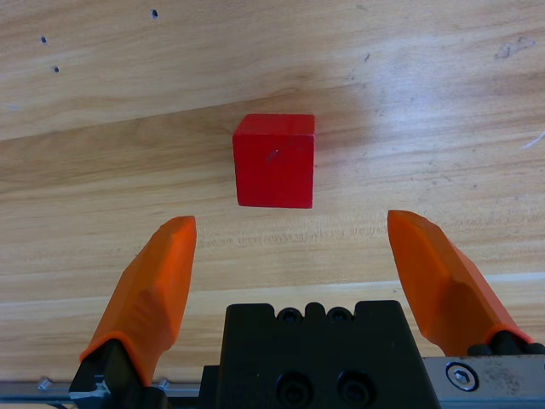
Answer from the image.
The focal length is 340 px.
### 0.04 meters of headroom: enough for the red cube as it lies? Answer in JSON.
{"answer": false}

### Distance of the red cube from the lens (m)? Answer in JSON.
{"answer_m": 0.155}

